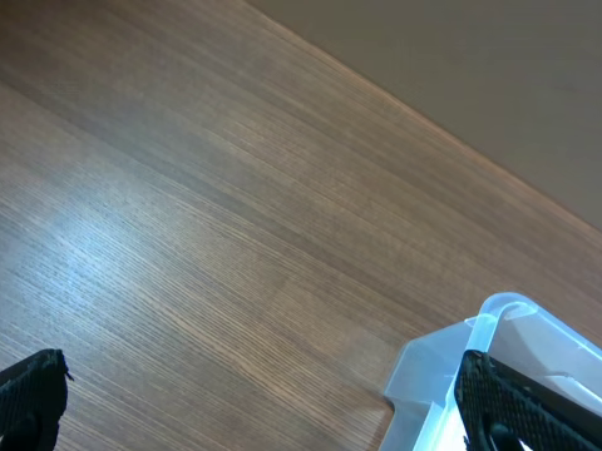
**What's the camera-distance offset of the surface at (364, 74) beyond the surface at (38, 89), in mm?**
121

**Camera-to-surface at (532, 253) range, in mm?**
493

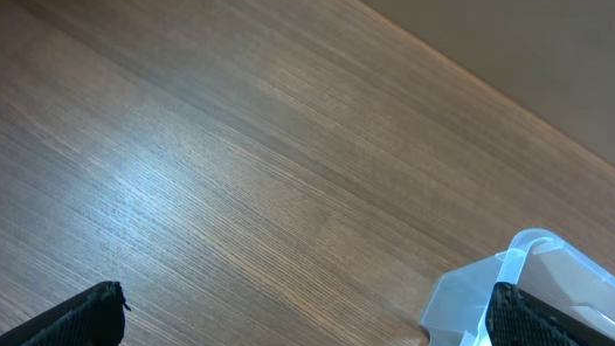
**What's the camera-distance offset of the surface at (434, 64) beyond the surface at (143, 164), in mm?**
117

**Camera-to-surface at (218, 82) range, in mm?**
426

